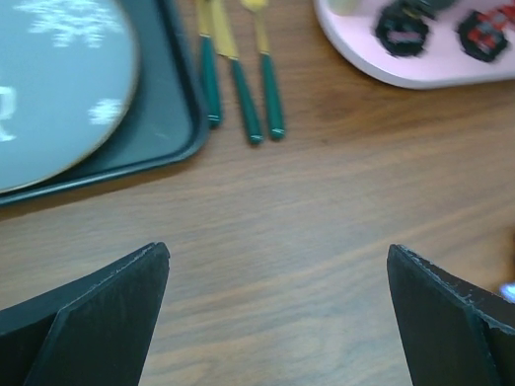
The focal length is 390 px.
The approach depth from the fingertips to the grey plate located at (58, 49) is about 212 mm.
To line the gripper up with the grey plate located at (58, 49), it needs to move 186 mm left.
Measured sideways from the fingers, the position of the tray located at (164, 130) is 103 mm left.
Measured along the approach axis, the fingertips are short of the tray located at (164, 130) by 170 mm.
